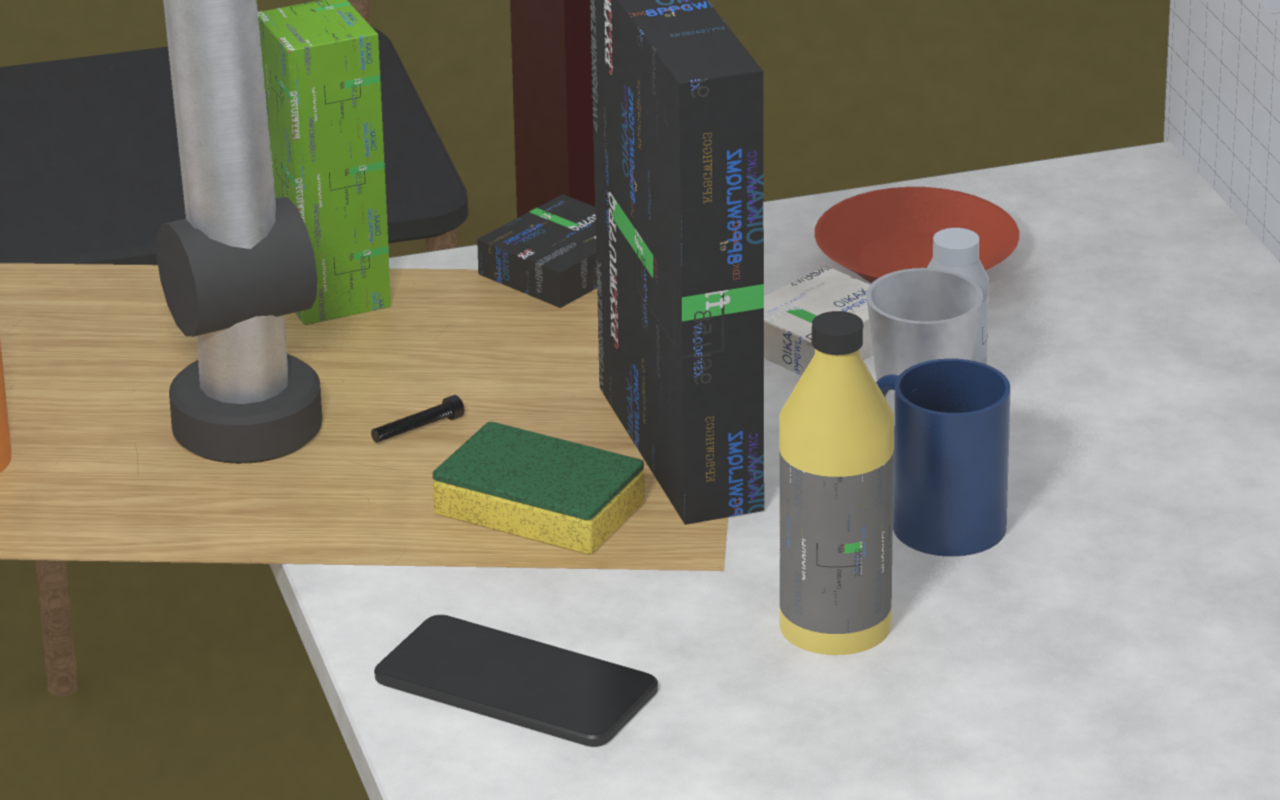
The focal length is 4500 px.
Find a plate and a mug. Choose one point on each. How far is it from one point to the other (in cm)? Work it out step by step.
Plate: pixel (908, 229), depth ~ 315.6 cm
Mug: pixel (950, 456), depth ~ 275.2 cm
Gap across the image ~ 15.4 cm
Depth gap = 315.6 - 275.2 = 40.4 cm
Distance = sqrt(gap across the image**2 + depth gap**2) = sqrt(15.4**2 + 40.4**2) = 43.2 cm
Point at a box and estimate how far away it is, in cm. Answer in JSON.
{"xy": [330, 147], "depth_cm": 300.1}
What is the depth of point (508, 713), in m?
2.63
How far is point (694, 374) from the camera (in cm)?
277.1
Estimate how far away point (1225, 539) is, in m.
2.80
